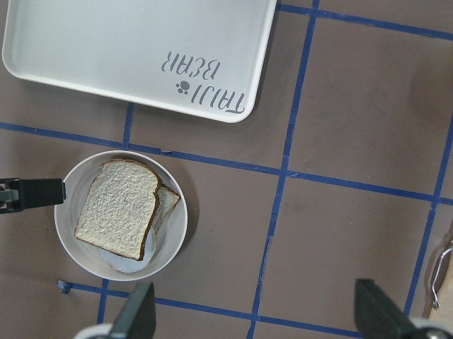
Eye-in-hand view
The breadth of the bread located at (120,207) is about 105 mm.
The estimated depth of the bread located at (120,207) from the camera is 480 mm.
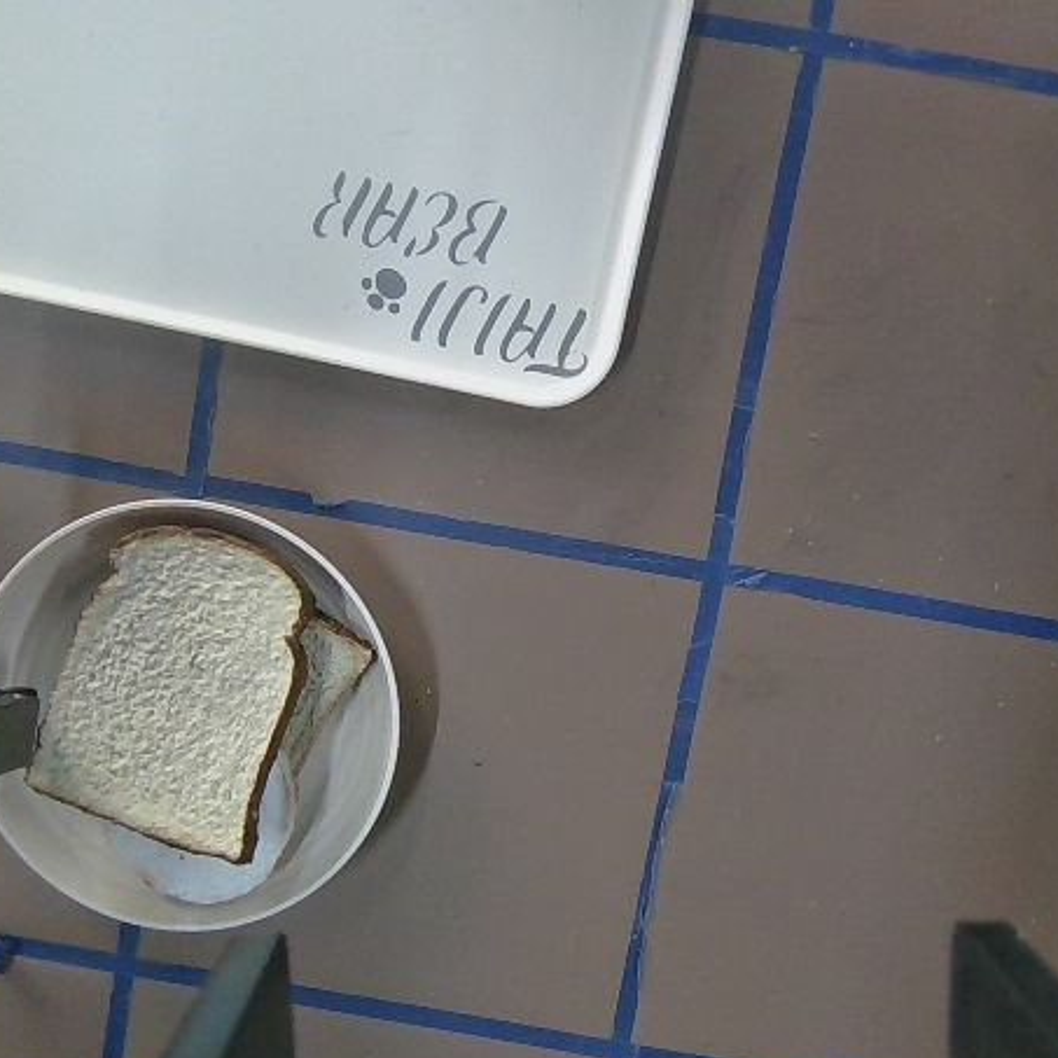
The estimated depth of the plate located at (26,624) from the camera is 498 mm.
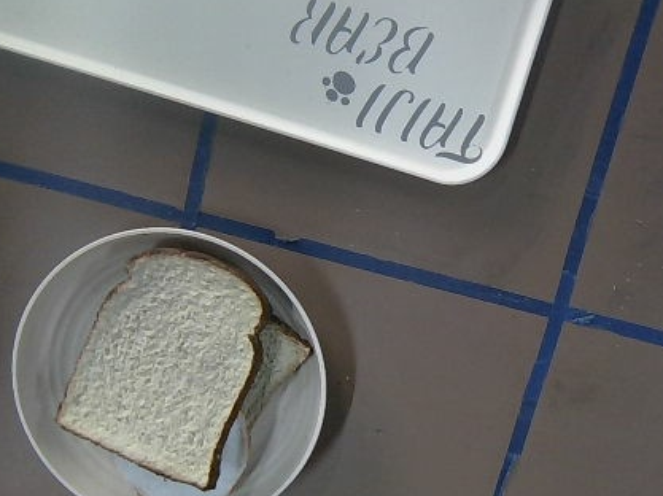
The estimated depth of the bread located at (169,361) from the camera is 456 mm.
